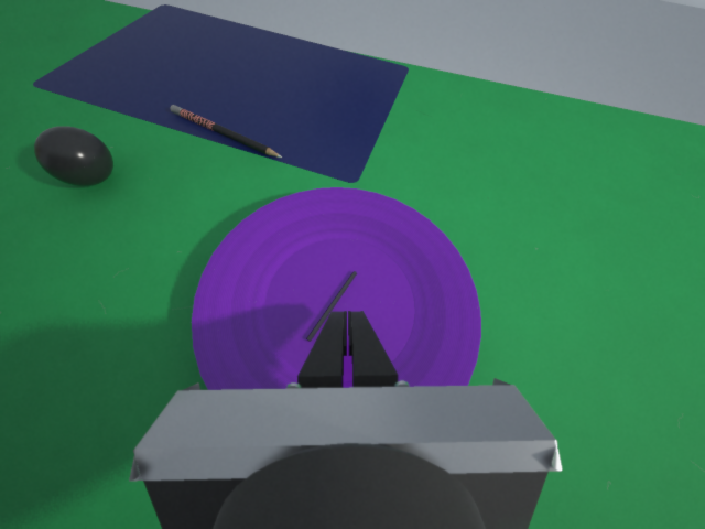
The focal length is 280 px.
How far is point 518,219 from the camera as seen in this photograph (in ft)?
0.79

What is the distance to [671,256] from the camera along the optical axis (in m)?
0.23

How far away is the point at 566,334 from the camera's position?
19.4cm

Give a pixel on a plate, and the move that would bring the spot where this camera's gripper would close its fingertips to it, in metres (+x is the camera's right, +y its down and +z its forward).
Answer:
[306, 272], offset (-0.030, -0.024, 0.039)

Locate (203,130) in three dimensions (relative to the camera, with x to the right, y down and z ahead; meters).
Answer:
(-0.143, -0.128, 0.266)

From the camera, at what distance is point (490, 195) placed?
25.2cm

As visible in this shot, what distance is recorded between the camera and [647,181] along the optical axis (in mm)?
276

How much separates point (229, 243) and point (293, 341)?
0.08 meters

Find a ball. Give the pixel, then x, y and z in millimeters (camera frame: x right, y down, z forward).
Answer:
(73, 155), at (-197, -77, 195)

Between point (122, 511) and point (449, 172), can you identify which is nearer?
point (122, 511)

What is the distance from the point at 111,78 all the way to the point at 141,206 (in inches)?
7.43

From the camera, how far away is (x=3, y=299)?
179 millimetres

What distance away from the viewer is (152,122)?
10.46 inches

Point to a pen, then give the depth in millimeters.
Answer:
(224,131), 258 millimeters

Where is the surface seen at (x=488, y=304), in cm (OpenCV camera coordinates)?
(9.9, 2.9, 20.1)

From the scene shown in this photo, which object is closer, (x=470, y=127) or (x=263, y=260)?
(x=263, y=260)

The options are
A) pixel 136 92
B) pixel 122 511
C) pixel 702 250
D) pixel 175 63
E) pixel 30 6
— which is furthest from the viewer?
pixel 30 6

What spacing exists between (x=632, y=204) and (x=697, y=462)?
20.7 centimetres

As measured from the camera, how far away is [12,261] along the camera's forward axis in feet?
0.63

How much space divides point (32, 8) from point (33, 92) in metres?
0.19
